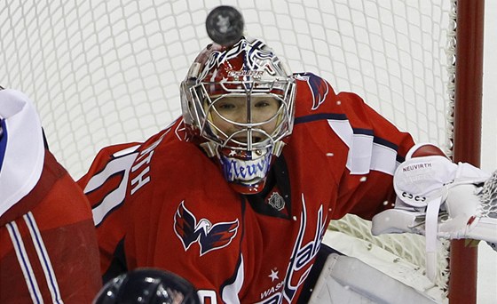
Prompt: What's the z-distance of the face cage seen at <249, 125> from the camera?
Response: Maybe 281.5 cm.

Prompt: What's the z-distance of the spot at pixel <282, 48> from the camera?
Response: Maybe 372.9 cm.

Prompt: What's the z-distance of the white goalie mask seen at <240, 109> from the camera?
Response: Maybe 284.7 cm.

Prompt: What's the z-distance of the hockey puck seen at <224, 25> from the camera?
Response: Maybe 281.7 cm.

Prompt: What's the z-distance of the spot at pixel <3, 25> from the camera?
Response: Maybe 338.5 cm.

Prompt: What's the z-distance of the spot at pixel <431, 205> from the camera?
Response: Maybe 305.0 cm.

